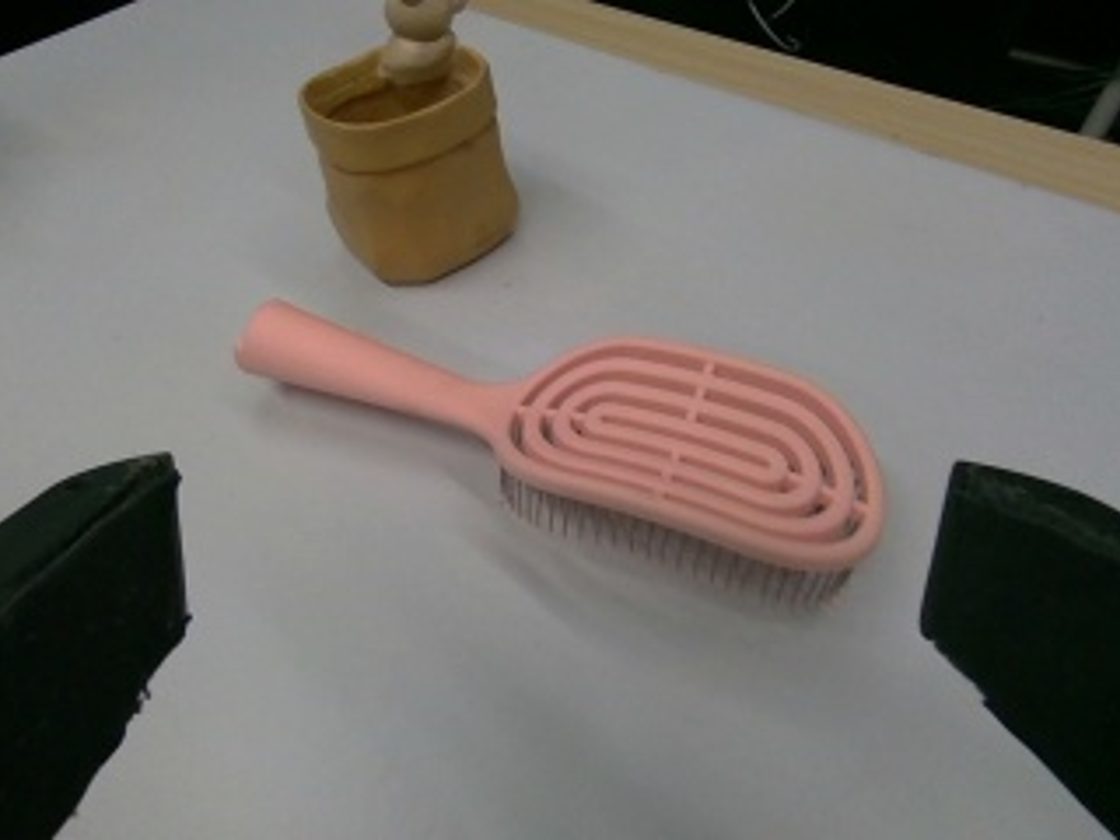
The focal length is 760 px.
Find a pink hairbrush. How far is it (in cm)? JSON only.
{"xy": [673, 446], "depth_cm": 22.7}
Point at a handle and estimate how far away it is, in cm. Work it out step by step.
Location: (292, 348)
Opposite edges: (360, 400), (377, 343)
Size in pixels = √((377 − 360)² + (400 − 343)²) = 59 px
Real size ≈ 2.2 cm
Distance = focal length × real size ÷ size in pixels = 760 × 2.2 ÷ 59 = 28.3 cm
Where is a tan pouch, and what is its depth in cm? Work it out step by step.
Location: (421, 194)
Opposite edges: (326, 187), (498, 139)
Size in pixels = √((498 − 326)² + (187 − 139)²) = 179 px
Real size ≈ 7.2 cm
Distance = focal length × real size ÷ size in pixels = 760 × 7.2 ÷ 179 = 30.6 cm
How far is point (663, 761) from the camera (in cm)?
20.2
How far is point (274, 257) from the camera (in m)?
0.360
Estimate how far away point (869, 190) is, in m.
0.342
